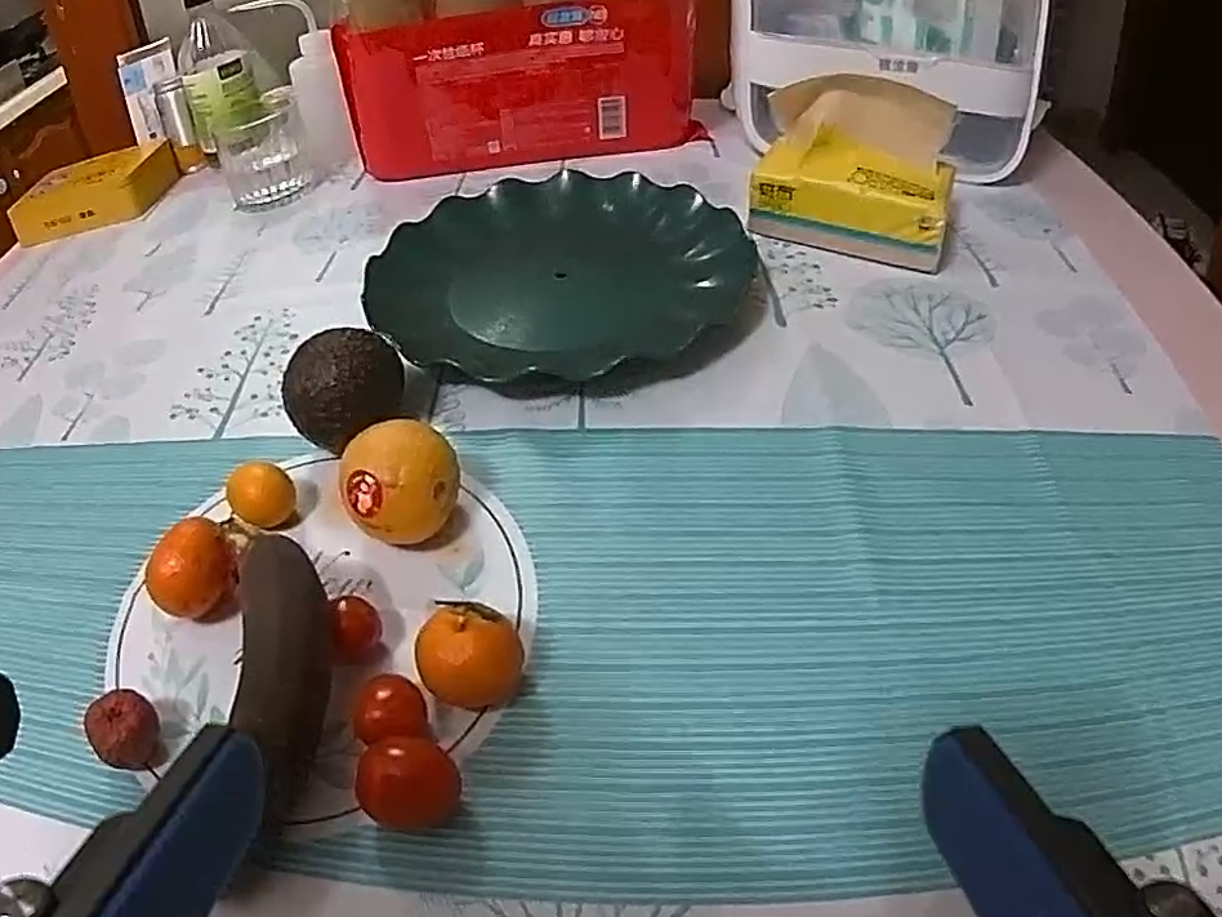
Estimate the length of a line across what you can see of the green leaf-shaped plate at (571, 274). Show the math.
True size ≈ 23.8 cm
Edge pixels: (365, 310), (753, 245)
Apparent size = sqrt((753 - 365)^2 + (310 - 245)^2) = 393 px
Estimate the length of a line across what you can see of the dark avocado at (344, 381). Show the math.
True size ≈ 6.1 cm
Edge pixels: (289, 417), (395, 350)
Apparent size = sqrt((395 - 289)^2 + (417 - 350)^2) = 125 px
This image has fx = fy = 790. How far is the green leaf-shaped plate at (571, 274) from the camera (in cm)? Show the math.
Distance from the camera = focal length * true size / apparent size = 790 * 23.8 / 393 = 47.8 cm
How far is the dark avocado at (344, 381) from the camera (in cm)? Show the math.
Distance from the camera = focal length * true size / apparent size = 790 * 6.1 / 125 = 38.6 cm
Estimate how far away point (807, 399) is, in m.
0.401
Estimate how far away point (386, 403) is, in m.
0.373
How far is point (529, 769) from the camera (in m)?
0.275
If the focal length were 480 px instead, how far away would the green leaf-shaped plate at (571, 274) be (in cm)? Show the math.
Distance from the camera = focal length * true size / apparent size = 480 * 23.8 / 393 = 29.1 cm
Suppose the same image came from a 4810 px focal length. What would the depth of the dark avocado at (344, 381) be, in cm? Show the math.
Distance from the camera = focal length * true size / apparent size = 4810 * 6.1 / 125 = 234.7 cm
